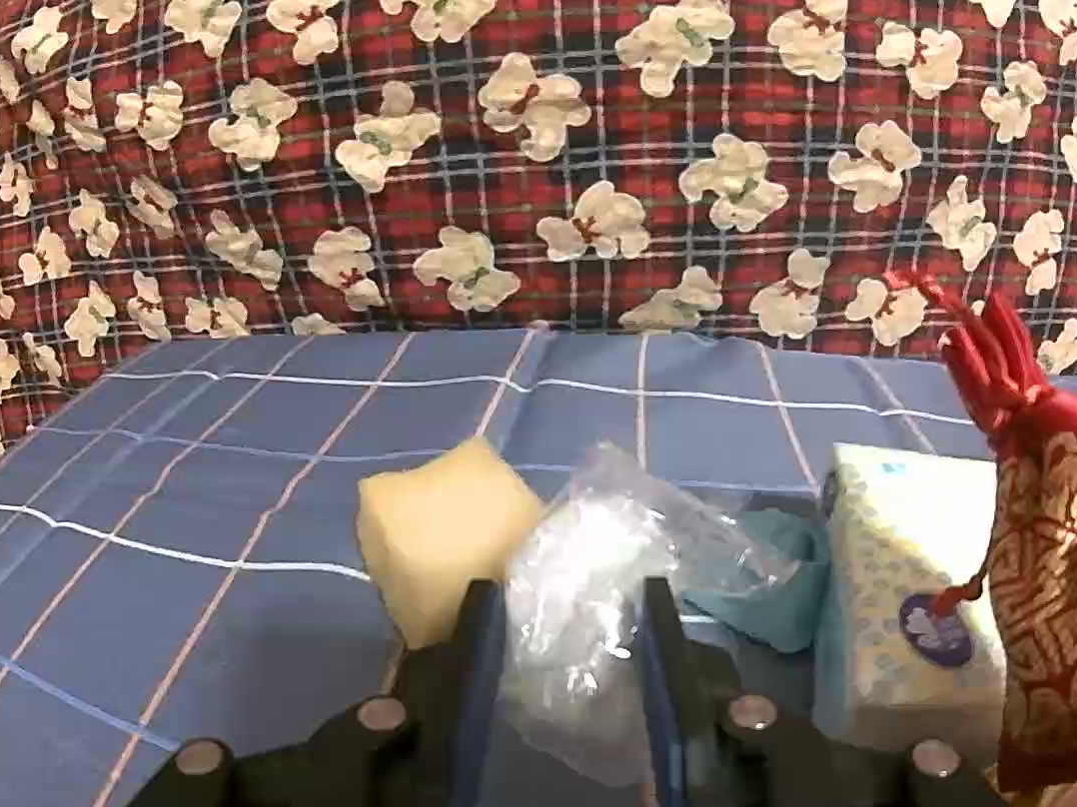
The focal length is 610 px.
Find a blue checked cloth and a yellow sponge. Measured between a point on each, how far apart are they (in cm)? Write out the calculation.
Blue checked cloth: at (122, 591), depth ≈ 21.6 cm
Yellow sponge: at (444, 524), depth ≈ 20.5 cm
Offset in the image plane ≈ 16.4 cm
Depth offset = 21.6 - 20.5 = 1.1 cm
Straight-line distance = √(offset in the image plane² + depth offset²) = √(16.4² + 1.1²) = 16.4 cm
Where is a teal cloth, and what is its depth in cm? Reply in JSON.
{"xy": [782, 618], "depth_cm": 19.9}
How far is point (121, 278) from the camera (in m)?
0.462
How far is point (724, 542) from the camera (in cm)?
14.5
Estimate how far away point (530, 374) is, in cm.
39.7
